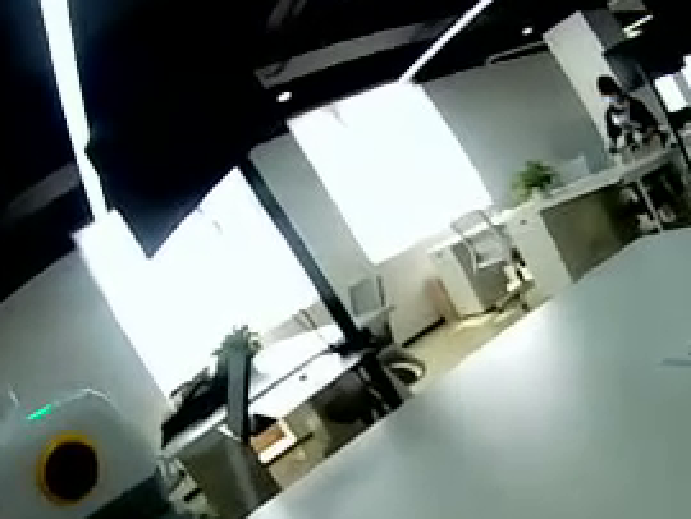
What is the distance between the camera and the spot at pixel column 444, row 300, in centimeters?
502.2 cm

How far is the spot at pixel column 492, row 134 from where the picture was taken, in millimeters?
5481 mm

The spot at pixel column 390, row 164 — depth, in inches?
202.4 in

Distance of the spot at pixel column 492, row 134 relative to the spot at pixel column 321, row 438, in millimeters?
3856 mm

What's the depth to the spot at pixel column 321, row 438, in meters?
2.916 m

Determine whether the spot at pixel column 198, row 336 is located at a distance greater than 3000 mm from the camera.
yep

